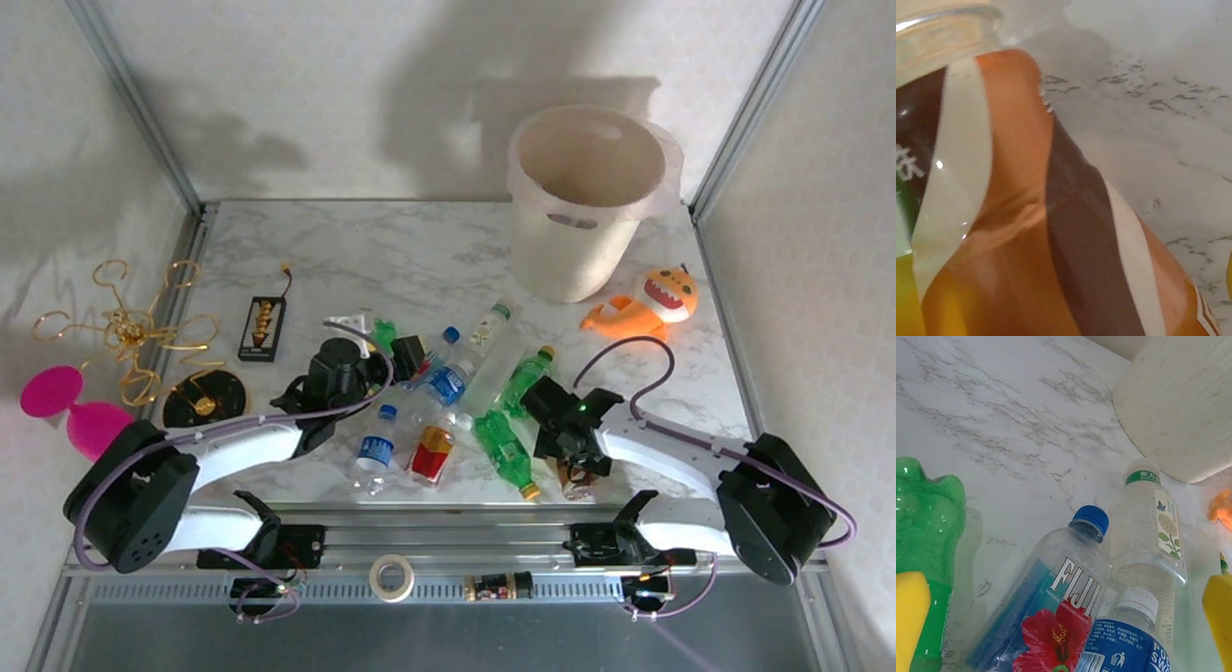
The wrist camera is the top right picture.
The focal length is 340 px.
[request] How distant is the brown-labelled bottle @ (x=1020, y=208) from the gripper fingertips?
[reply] 4.5 cm.
